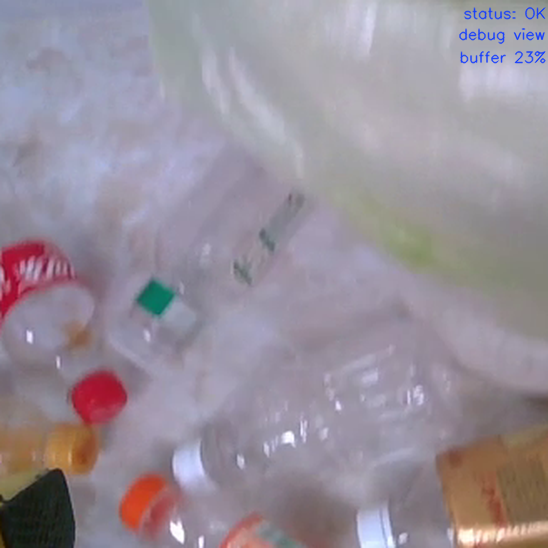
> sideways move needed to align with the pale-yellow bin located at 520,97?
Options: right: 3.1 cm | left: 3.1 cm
right: 3.1 cm
